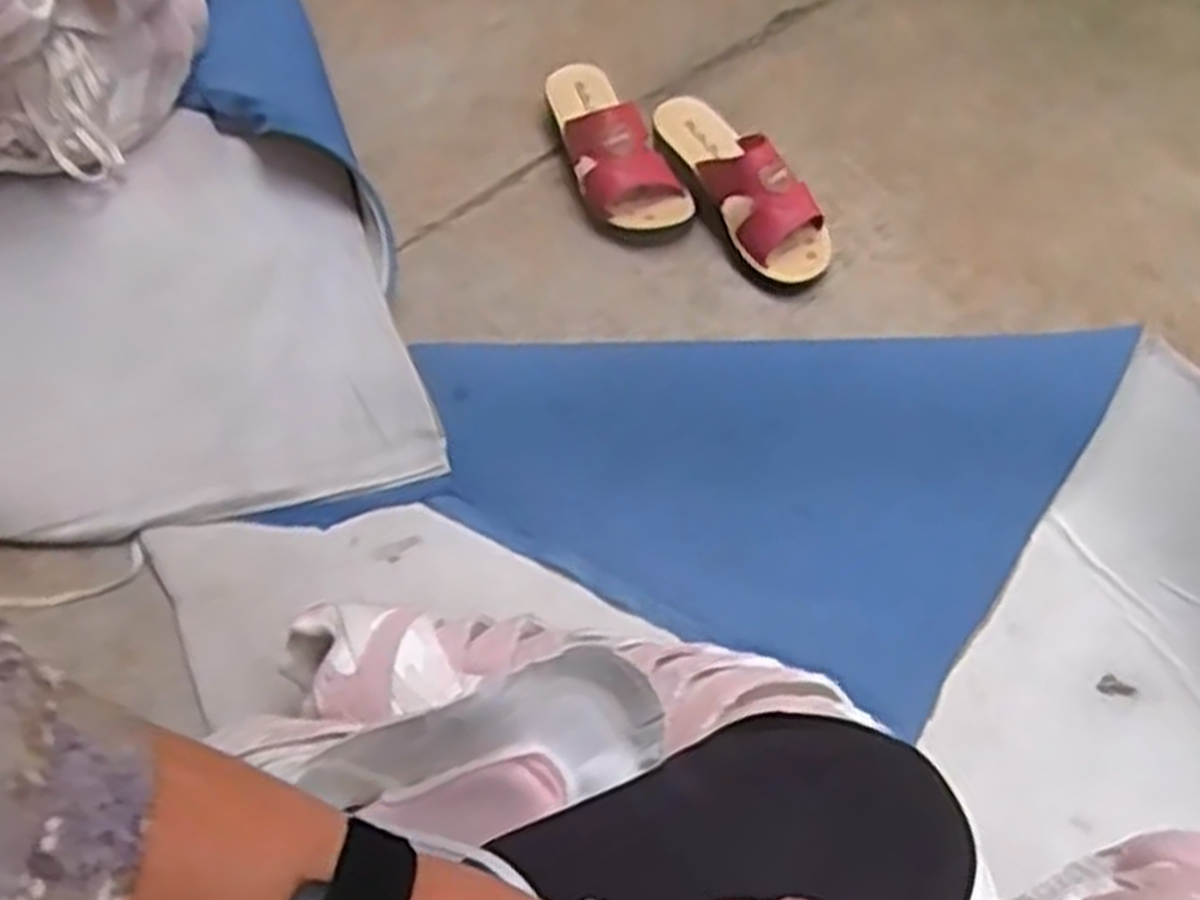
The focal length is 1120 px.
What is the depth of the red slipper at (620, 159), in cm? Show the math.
Edges: (560, 68), (659, 233)
Physical span parallel to the image plane ≈ 17.8 cm
Span in pixels = sqrt((659 - 560)^2 + (233 - 68)^2) = 192 px
Distance from the camera = focal length * physical span / span in pixels = 1120 * 17.8 / 192 = 103.8 cm
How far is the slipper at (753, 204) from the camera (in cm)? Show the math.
Edges: (690, 96), (814, 283)
Physical span parallel to the image plane ≈ 20.2 cm
Span in pixels = sqrt((814 - 690)^2 + (283 - 96)^2) = 224 px
Distance from the camera = focal length * physical span / span in pixels = 1120 * 20.2 / 224 = 101.0 cm
